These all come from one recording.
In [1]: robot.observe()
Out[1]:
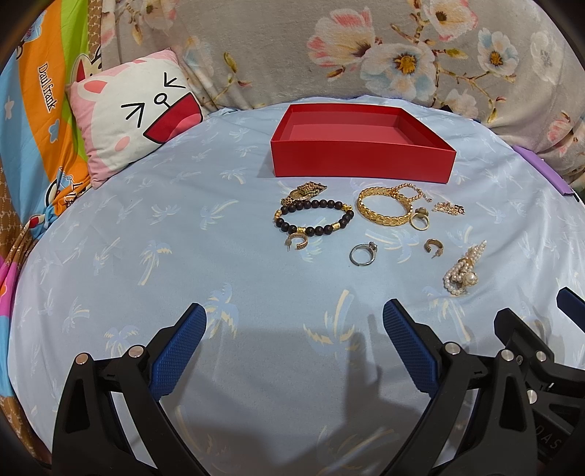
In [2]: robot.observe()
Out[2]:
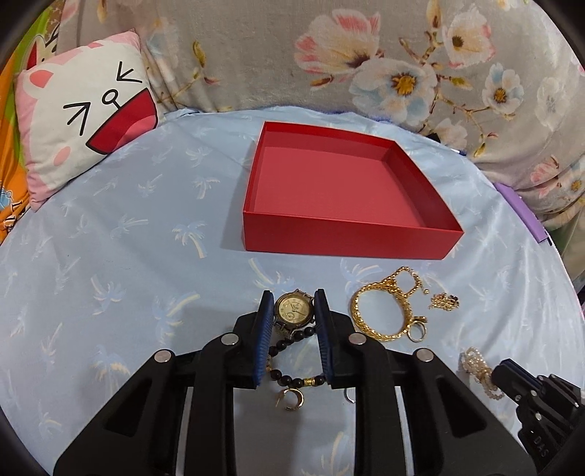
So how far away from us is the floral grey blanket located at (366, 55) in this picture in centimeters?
35.0 cm.
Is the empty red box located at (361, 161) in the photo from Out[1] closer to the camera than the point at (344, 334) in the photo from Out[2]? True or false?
False.
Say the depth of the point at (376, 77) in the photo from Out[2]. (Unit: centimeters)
39.2 cm.
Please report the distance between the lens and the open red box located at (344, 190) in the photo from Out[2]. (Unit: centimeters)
30.6 cm.
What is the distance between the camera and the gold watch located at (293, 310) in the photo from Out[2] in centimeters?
11.9 cm.
